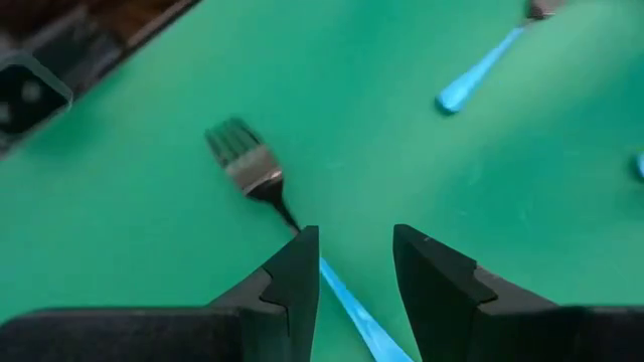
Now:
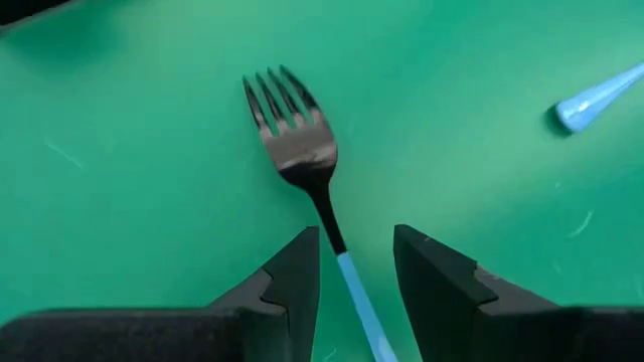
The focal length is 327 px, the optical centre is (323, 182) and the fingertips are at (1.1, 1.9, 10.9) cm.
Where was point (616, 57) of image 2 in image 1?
[477, 47]
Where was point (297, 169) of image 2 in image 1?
[258, 188]
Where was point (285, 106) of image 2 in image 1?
[240, 146]
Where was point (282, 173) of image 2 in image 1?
[249, 194]
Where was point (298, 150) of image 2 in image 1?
[257, 175]
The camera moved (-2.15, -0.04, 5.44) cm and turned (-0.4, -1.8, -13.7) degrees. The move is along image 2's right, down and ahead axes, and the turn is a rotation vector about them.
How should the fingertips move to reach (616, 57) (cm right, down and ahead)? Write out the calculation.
In image 1: (477, 47)
Lens distortion: small
Without the rotation = (477, 47) rotated by (0.4, 1.8, 13.7) degrees = (519, 84)
Parallax in x = 519 - 616 = -97 px
Pixels from centre = 519 - 323 = 196 px
Depth = (focal length × move right - pixels from centre × move ahead) / parallax = (327 × (-2.15) - 196 × 5.44) / (-97) = (-703.05 - 1066.24) / (-97) = -1769.29 / (-97) = 18.2 cm
Right of the camera ≈ 16.5 cm
Down from the camera ≈ -7.0 cm
From the fingertips = (right, down, depth) - fingertips = (16.5, -7.0, 18.2) - (1.1, 1.9, 10.9) = (15.4, -8.9, 7.3) cm
Would closing now pinch that exact spot? no
